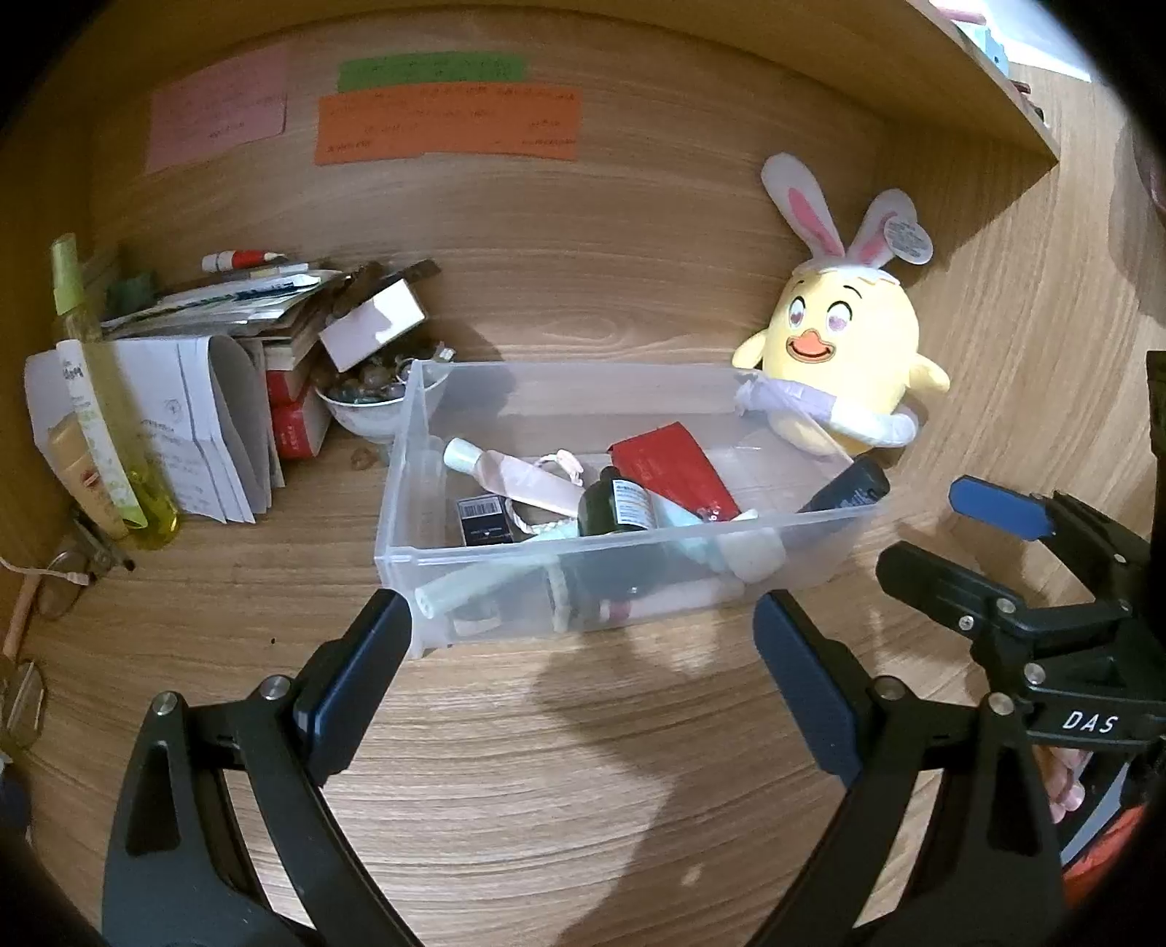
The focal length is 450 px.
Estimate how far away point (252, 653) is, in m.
0.17
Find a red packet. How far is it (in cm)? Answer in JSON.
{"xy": [665, 462], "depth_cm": 29.4}
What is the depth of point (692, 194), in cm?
32.9
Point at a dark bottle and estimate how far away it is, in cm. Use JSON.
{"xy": [613, 504], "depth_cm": 21.2}
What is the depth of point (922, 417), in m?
0.34
